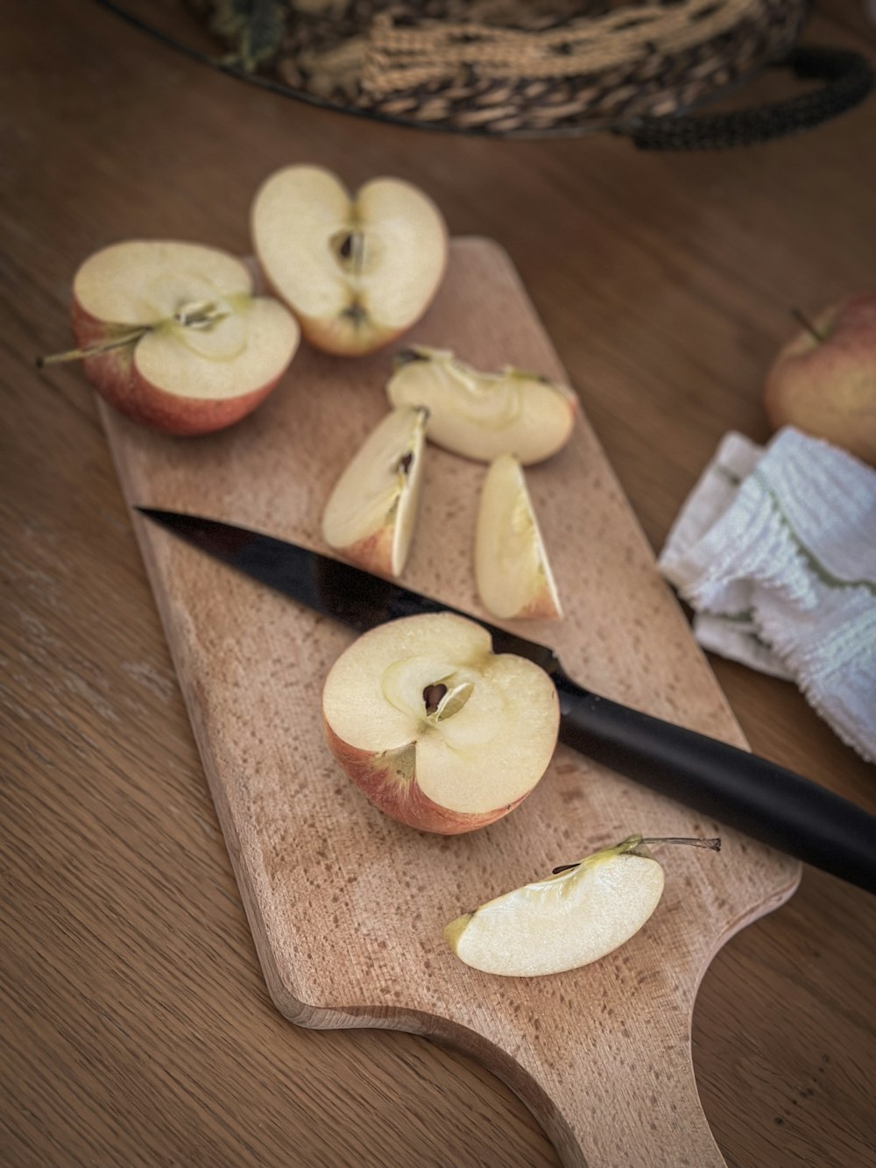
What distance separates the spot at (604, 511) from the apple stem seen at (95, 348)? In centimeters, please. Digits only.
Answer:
18.9
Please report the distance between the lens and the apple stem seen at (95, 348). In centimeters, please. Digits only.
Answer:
55.2
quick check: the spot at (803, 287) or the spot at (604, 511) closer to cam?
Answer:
spot at (604, 511)
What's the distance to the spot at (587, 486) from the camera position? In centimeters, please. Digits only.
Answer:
61.5
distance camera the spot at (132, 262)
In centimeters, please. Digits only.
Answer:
56.8
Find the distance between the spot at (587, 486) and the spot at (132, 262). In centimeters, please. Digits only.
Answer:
18.0
